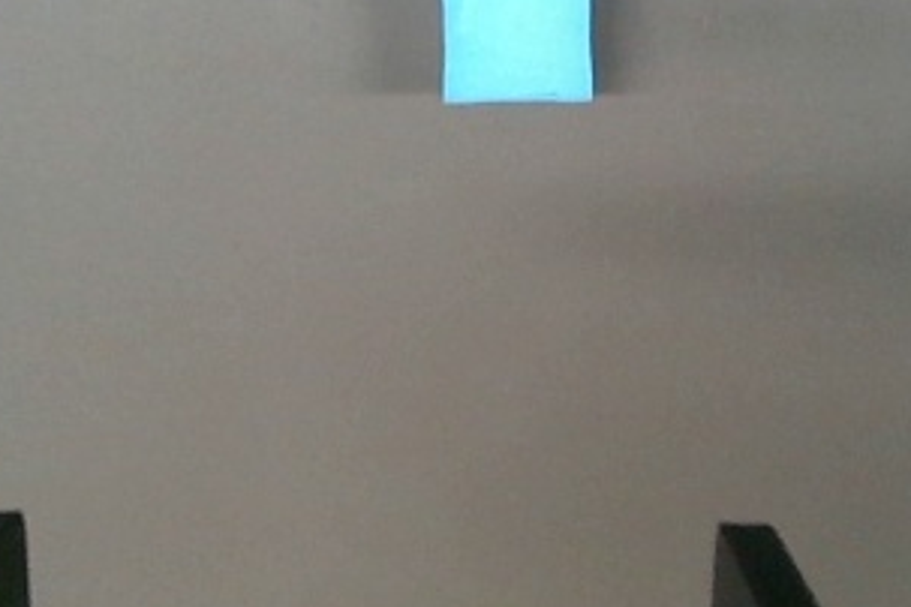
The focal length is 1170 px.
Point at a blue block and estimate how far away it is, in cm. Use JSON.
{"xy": [512, 1], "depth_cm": 47.0}
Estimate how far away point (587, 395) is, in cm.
56.1
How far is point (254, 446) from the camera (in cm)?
57.2
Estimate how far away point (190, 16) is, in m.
0.531
